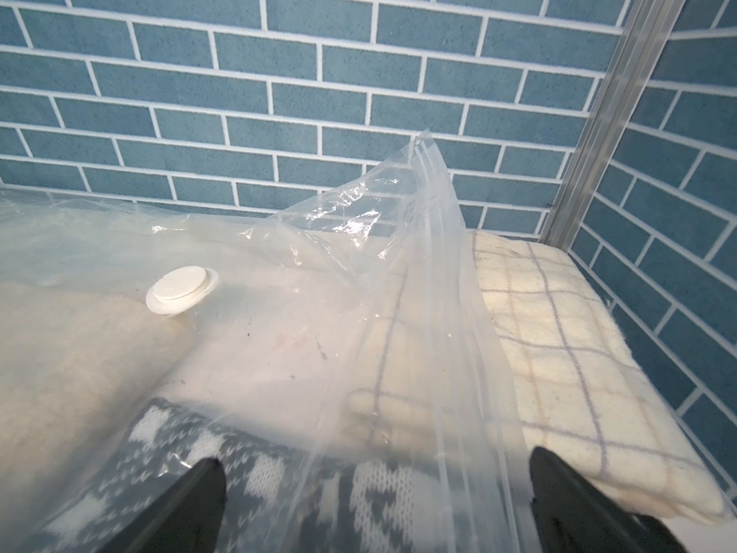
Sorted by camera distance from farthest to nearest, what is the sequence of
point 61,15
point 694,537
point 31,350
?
point 61,15 > point 31,350 > point 694,537

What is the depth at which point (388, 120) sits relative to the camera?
1.379 ft

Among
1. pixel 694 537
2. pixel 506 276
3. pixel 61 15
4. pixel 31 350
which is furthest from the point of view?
pixel 61 15

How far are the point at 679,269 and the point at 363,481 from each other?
0.377 metres

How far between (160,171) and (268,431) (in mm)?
415

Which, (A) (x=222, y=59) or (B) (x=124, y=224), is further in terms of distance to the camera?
(B) (x=124, y=224)

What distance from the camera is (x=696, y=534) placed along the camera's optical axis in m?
0.166

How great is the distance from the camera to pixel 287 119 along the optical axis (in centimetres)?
42.0

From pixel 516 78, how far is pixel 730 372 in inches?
13.95

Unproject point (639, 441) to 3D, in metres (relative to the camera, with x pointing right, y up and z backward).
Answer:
(0.159, -0.090, -0.182)

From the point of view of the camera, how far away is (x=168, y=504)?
0.070 m

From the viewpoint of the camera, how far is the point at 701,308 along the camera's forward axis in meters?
0.295

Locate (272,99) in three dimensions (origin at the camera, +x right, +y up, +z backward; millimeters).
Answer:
(-122, 209, -409)

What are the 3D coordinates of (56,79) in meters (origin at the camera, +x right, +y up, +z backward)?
(-0.391, 0.229, -0.402)

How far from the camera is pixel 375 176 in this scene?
442mm

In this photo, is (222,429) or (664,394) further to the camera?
(664,394)

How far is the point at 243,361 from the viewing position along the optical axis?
0.259m

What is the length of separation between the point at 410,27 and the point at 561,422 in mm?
398

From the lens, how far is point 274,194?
47.3 centimetres

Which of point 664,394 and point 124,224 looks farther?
point 124,224

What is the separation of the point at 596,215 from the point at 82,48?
68.3cm

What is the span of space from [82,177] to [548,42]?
0.645 m

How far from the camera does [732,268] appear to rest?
27.3 centimetres
